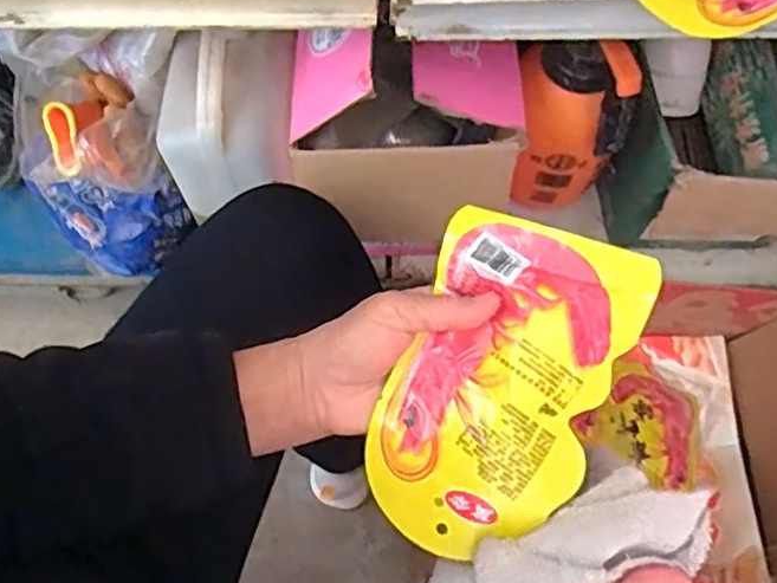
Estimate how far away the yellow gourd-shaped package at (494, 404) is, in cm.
35.0
